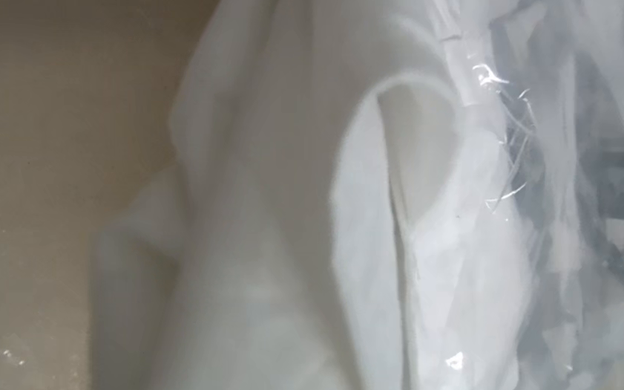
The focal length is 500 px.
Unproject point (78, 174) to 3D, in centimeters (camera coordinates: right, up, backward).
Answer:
(-7.4, 0.6, -17.1)

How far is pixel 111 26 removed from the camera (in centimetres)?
16.7

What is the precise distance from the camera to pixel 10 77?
157 mm

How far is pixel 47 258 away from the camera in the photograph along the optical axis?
0.172 meters

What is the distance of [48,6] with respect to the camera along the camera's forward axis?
0.158 metres

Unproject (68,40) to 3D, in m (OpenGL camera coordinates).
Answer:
(-0.073, 0.044, -0.162)

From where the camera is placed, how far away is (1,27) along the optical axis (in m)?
0.153

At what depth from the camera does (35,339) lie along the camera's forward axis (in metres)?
0.175

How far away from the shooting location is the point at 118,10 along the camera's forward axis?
0.167m

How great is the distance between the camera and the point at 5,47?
0.155 metres

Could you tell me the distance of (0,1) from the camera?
0.499 feet
